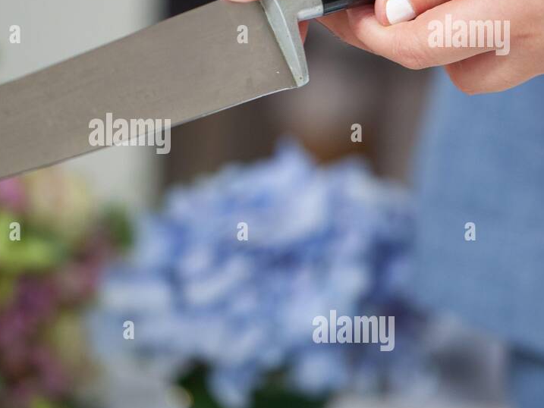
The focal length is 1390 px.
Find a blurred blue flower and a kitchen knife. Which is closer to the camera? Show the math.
Blurred blue flower: at (268, 276), depth ≈ 79.4 cm
Kitchen knife: at (136, 79), depth ≈ 57.8 cm
Depths: 57.8 < 79.4
Answer: kitchen knife
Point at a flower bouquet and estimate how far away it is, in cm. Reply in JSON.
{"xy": [1, 297], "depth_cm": 81.7}
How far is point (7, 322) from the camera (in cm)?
81.7
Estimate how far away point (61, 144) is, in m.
0.578
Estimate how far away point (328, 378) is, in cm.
76.6
